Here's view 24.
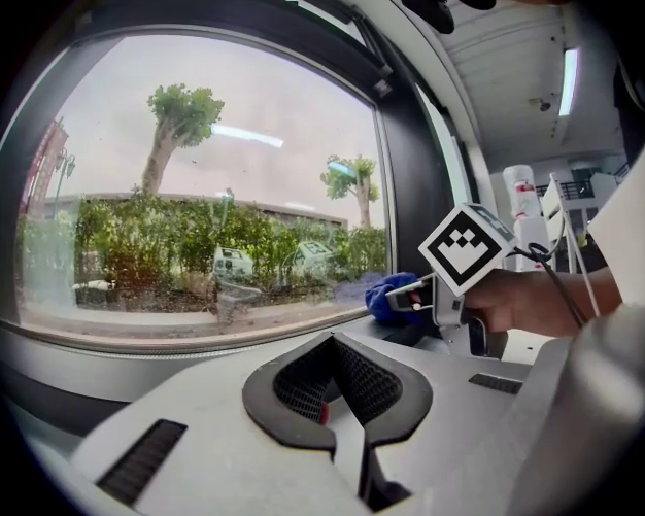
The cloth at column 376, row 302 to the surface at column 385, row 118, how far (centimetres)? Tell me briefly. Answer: Straight line: 48 cm.
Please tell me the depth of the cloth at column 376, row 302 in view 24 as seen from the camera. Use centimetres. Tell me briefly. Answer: Its depth is about 24 cm.
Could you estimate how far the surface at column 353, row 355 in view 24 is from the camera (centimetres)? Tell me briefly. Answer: Roughly 8 cm from the viewpoint.
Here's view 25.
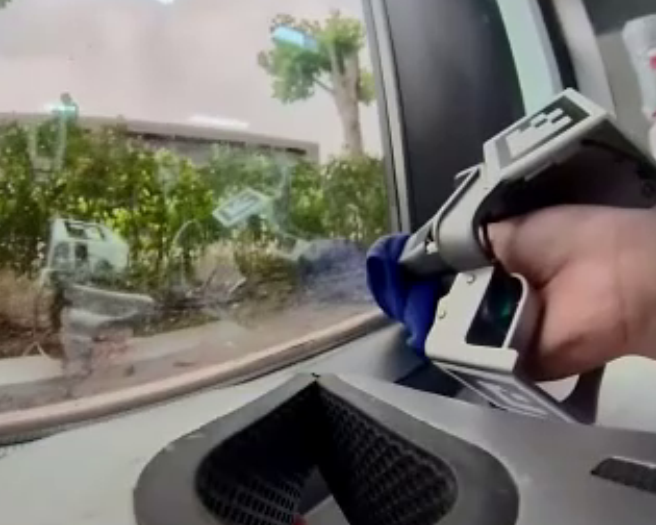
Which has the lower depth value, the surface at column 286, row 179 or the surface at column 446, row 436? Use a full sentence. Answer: The surface at column 446, row 436 is closer to the camera.
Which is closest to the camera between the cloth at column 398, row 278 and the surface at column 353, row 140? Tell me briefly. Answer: the cloth at column 398, row 278
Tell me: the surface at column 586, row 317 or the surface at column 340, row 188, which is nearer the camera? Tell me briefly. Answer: It's the surface at column 586, row 317.
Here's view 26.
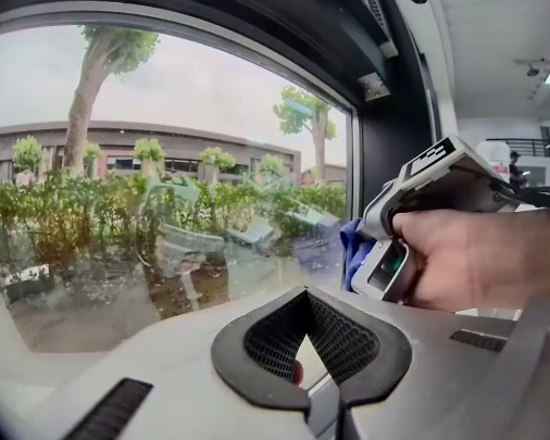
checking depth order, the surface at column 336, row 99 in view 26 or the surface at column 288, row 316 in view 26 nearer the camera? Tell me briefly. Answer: I'd say the surface at column 288, row 316 in view 26.
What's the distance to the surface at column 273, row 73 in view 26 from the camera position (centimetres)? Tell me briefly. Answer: Maybe 17 cm.
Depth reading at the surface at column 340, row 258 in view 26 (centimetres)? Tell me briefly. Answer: Looks like 29 cm.
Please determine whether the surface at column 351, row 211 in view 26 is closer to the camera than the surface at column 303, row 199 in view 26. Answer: nope
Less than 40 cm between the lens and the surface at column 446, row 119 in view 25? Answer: yep
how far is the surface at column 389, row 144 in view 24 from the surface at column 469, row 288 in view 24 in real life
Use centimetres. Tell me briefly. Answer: About 39 cm apart.
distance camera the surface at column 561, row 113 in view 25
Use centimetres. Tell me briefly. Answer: Approximately 13 cm.
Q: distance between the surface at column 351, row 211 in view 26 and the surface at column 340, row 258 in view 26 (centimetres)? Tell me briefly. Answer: About 9 cm, straight-line.
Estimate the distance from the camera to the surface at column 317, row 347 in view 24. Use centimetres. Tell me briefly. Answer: Maybe 9 cm.
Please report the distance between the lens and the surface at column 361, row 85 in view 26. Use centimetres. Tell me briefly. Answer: The depth is 20 cm.
